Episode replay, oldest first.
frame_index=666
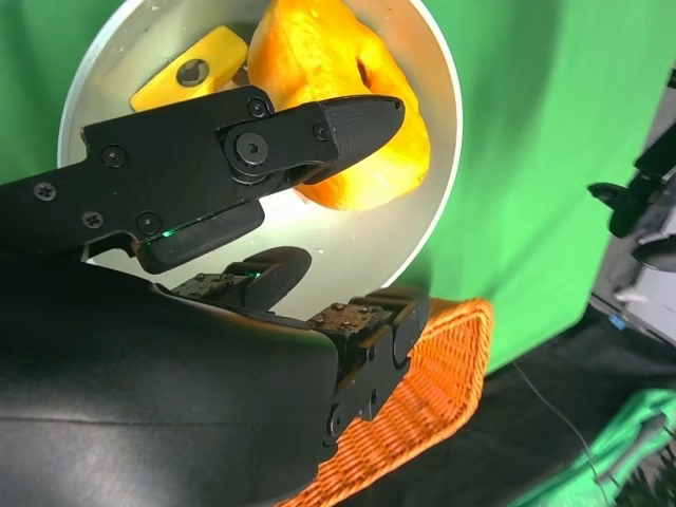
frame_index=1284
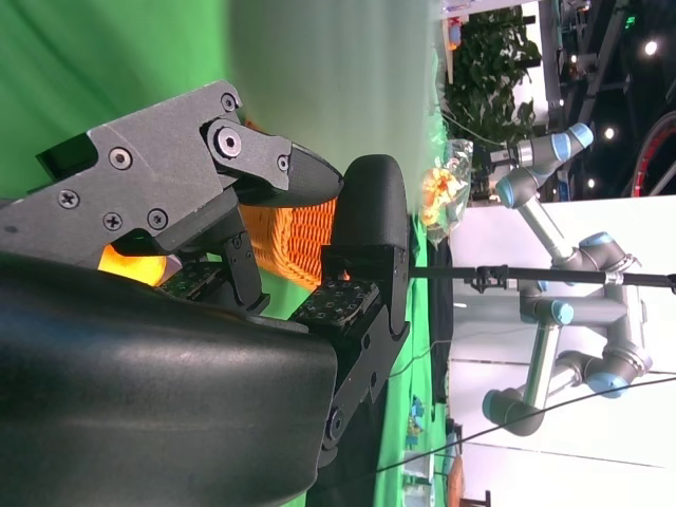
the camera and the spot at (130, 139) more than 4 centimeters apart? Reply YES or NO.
YES
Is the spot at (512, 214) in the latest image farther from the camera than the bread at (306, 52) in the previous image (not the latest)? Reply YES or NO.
YES
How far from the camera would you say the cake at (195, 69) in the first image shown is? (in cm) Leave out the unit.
19.9
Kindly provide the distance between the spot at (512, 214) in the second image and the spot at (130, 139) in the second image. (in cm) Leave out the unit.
190.9
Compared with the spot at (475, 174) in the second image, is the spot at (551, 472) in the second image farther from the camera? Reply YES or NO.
YES
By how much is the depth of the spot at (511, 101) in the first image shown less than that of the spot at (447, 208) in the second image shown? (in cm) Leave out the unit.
67.0
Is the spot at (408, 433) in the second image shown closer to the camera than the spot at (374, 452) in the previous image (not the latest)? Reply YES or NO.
NO
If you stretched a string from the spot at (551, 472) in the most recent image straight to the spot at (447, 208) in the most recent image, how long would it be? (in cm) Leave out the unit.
129.6
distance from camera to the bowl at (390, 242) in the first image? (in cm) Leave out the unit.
26.7
